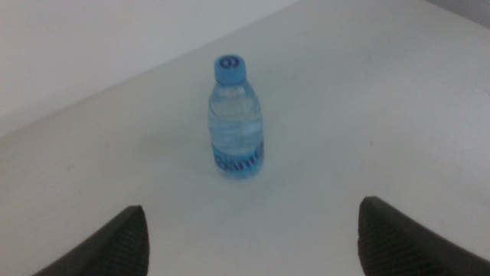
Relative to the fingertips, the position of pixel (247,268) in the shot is lower.
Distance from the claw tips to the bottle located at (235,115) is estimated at 22.3 cm.
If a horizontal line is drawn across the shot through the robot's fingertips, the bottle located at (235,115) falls above it.
